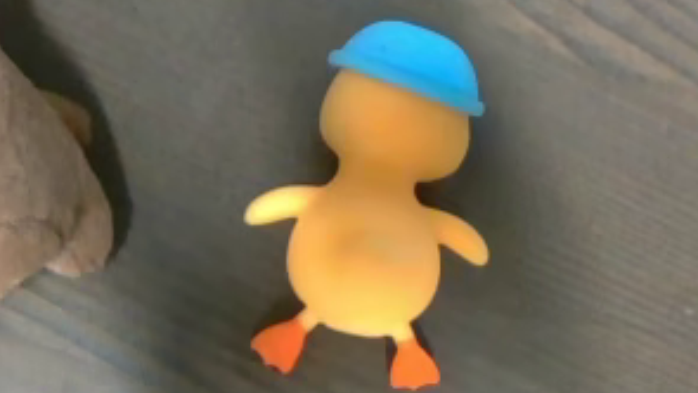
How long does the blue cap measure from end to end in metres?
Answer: 0.042 m.
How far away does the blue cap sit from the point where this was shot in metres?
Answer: 0.241 m.
